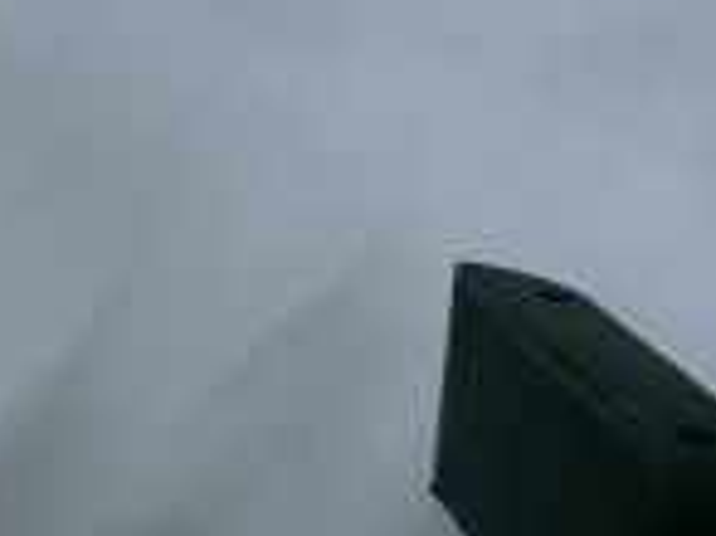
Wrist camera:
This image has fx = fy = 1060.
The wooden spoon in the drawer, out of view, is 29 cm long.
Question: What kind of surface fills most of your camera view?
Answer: Pale, softly creased fabric

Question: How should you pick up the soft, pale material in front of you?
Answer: Pinch a fold and lift gently

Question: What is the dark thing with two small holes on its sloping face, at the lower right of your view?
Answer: Probably a gripper finger

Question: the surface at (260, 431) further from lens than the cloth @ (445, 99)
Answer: nope

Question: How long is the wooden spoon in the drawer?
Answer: 29 cm

